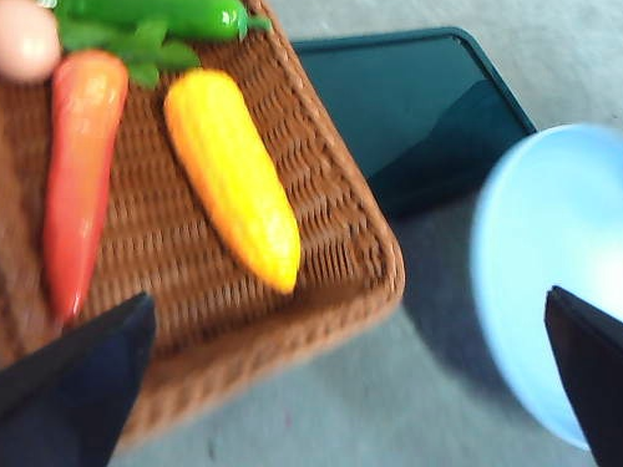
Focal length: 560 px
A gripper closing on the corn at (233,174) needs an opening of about 4.6 centimetres.
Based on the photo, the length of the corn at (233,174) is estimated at 14.1 centimetres.
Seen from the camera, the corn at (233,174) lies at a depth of 31.4 centimetres.
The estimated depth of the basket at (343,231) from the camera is 33.9 centimetres.
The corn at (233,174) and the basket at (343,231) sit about 7.4 centimetres from each other.
